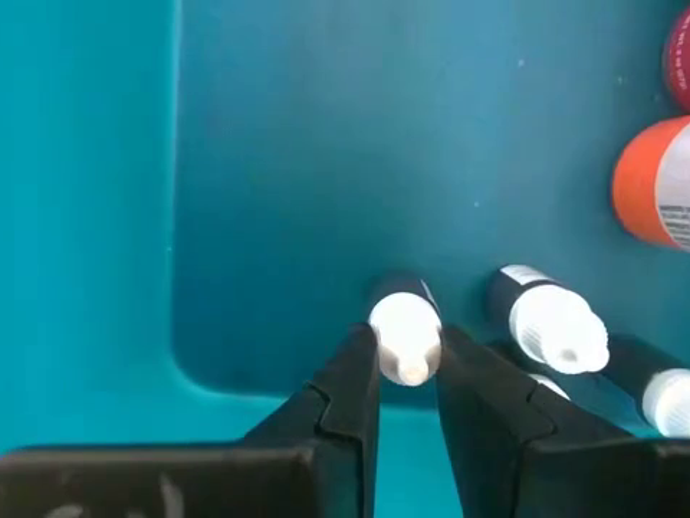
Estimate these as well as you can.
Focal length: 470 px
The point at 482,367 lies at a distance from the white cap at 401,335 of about 2.1 centimetres.
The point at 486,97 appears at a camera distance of 12.7 centimetres.
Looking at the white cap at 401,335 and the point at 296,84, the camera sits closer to the white cap at 401,335.
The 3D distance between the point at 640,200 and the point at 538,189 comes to 2.6 centimetres.
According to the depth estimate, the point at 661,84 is 12.4 centimetres from the camera.
